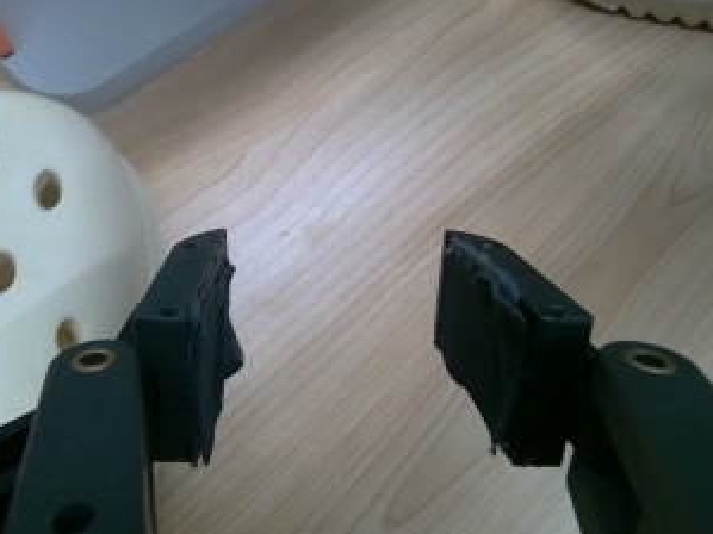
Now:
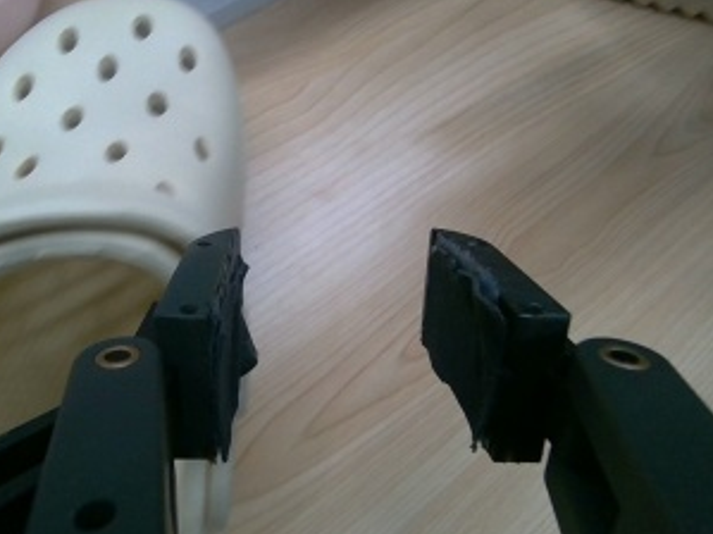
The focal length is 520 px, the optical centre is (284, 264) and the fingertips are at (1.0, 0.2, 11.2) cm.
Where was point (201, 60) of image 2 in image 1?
[69, 190]
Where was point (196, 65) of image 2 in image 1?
[62, 198]
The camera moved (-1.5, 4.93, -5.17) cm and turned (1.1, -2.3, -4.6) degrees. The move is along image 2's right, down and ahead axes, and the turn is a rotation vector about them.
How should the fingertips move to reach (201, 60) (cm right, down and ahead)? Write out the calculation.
Match in image 1: (69, 190)
Lens distortion: small
Without the rotation = (69, 190) rotated by (-1.1, 2.3, 4.6) degrees = (100, 185)
Disparity in y = 185 - 60 = 125 px
Pixels from centre = 185 - 264 = -79 px
Depth = (focal length * move down - pixels from centre * move ahead) / disparity = (520 * 4.93 - (-79) * (-5.17)) / 125 = (2563.6 - 408.43) / 125 = 2155.17 / 125 = 17.2 cm
Right of the camera = (x - centre x) * depth / focal length = (201 - 284) * 17.2 / 520 = -2.7 cm
Down from the camera = (y - centre y) * depth / focal length = (60 - 264) * 17.2 / 520 = -6.7 cm
From the fingertips = (right, down, depth) - fingertips = (-2.7, -6.7, 17.2) - (1.0, 0.2, 11.2) = (-3.7, -6.9, 6.0) cm
If I closed now, would that point be between the fingertips? no
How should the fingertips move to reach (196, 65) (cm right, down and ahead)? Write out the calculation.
Match in image 1: (62, 198)
Lens distortion: small
Without the rotation = (62, 198) rotated by (-1.1, 2.3, 4.6) degrees = (92, 193)
Disparity in y = 193 - 65 = 128 px
Pixels from centre = 193 - 264 = -71 px
Depth = (focal length * move down - pixels from centre * move ahead) / disparity = (520 * 4.93 - (-71) * (-5.17)) / 128 = (2563.6 - 367.07) / 128 = 2196.53 / 128 = 17.2 cm
Right of the camera = (x - centre x) * depth / focal length = (196 - 284) * 17.2 / 520 = -2.9 cm
Down from the camera = (y - centre y) * depth / focal length = (65 - 264) * 17.2 / 520 = -6.6 cm
From the fingertips = (right, down, depth) - fingertips = (-2.9, -6.6, 17.2) - (1.0, 0.2, 11.2) = (-3.9, -6.8, 6.0) cm
If I closed now, would that point be between the fingertips? no
